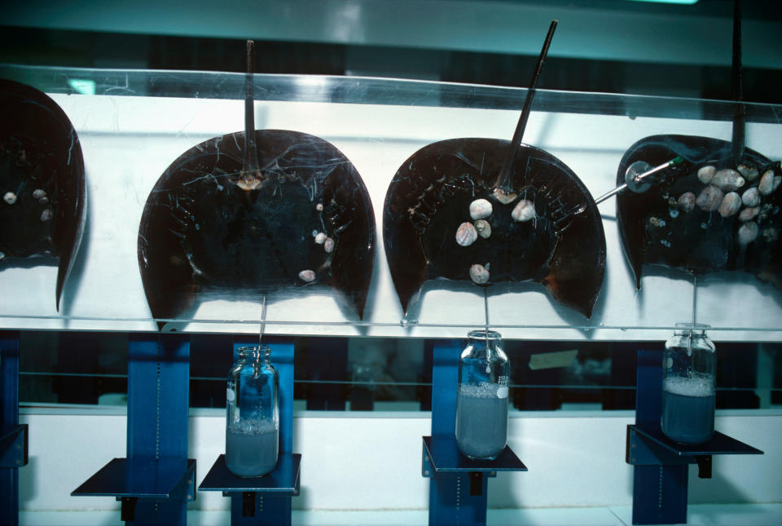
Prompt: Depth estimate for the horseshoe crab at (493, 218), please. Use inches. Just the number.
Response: 22.2

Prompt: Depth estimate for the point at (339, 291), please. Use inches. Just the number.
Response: 22.3

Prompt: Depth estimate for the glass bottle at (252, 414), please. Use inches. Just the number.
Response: 21.4

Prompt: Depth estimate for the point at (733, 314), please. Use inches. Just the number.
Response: 23.9

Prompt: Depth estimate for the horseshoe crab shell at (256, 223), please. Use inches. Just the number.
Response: 21.7

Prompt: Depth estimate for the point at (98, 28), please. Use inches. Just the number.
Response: 29.8

